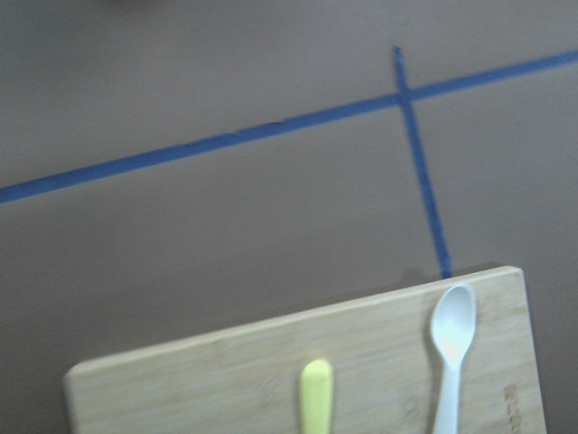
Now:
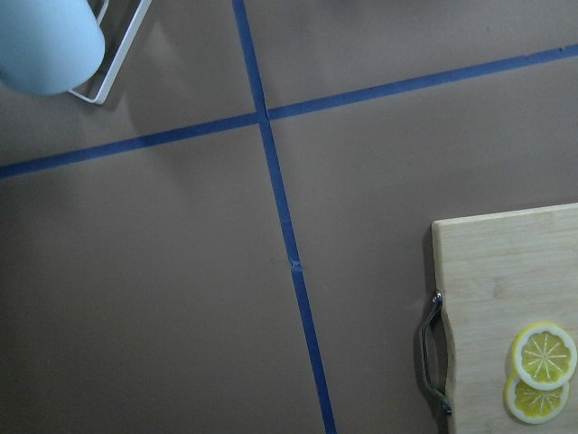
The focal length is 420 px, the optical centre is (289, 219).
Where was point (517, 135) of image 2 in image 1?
[176, 244]
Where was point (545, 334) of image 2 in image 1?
out of view
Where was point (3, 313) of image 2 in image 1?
out of view
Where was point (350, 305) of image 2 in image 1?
out of view
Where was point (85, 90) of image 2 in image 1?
out of view
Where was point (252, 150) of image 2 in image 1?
out of view
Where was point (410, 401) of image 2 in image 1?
out of view
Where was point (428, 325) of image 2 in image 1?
out of view
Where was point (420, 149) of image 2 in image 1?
[44, 272]
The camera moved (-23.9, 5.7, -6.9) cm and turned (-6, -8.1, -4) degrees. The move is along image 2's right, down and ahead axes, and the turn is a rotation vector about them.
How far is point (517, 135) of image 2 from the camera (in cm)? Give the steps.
In image 1: (176, 244)
Lens distortion: small
Corrected for the turn = (176, 244) rotated by (6, 8.1, 4) degrees = (238, 194)
Disparity in x = 238 − 517 = -279 px
Pixels from centre = 238 − 289 = -51 px
Depth = (focal length × move right − pixels from centre × move ahead) ÷ disparity = (420 × (-23.9) − (-51) × (-6.9)) ÷ (-279) = (-10038 − 351.9) ÷ (-279) = -10389.9 ÷ (-279) = 37.2 cm
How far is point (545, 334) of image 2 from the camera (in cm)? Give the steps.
In image 1: out of view, so can't triangulate
Depth by eye ≈ 37.1 cm
